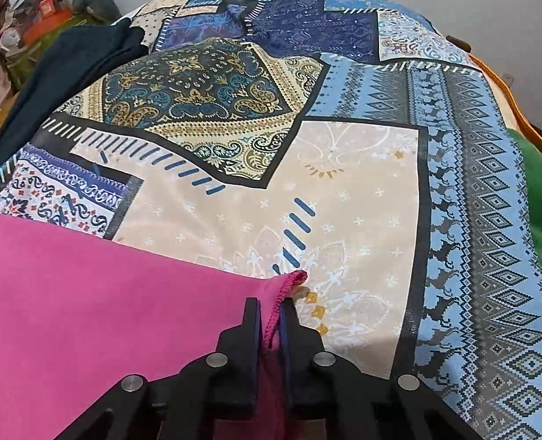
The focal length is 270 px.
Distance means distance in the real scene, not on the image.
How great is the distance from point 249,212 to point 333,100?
0.137 metres

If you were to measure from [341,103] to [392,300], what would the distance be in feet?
0.570

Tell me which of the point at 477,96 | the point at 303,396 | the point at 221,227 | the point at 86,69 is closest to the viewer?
the point at 303,396

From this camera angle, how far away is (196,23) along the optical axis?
1.293ft

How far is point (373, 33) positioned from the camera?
275mm

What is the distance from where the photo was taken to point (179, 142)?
6.77 inches

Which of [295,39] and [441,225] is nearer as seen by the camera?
[441,225]

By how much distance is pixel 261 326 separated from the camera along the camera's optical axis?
0.097m

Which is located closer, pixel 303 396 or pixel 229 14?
pixel 303 396

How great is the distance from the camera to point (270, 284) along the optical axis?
113mm

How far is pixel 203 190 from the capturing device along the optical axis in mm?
162

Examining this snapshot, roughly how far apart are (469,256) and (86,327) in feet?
0.616

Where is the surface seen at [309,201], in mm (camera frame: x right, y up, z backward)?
(21, 11, -153)

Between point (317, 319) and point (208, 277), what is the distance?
0.166 feet

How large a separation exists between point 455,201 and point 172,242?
0.539ft

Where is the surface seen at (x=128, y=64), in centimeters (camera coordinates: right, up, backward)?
(-14.3, 16.3, -21.6)

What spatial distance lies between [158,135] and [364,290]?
159 mm

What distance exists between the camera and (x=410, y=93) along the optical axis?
0.676ft

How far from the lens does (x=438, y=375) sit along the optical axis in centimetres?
7.2

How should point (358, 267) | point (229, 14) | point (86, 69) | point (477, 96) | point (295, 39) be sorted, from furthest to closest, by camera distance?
point (229, 14), point (295, 39), point (86, 69), point (477, 96), point (358, 267)

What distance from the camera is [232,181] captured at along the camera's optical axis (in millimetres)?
170

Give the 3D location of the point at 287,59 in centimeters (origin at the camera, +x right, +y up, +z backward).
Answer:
(1.8, 16.5, -24.4)

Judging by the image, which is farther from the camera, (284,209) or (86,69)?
(86,69)
